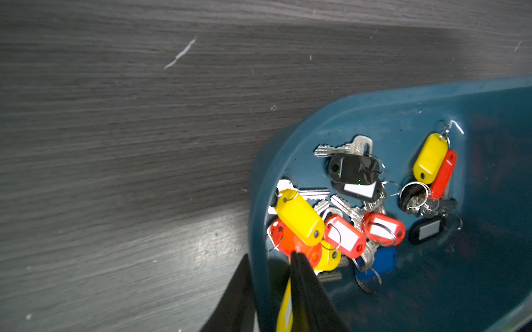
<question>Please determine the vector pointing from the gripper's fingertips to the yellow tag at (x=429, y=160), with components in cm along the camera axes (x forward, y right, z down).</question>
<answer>(6.3, 13.7, -5.1)</answer>
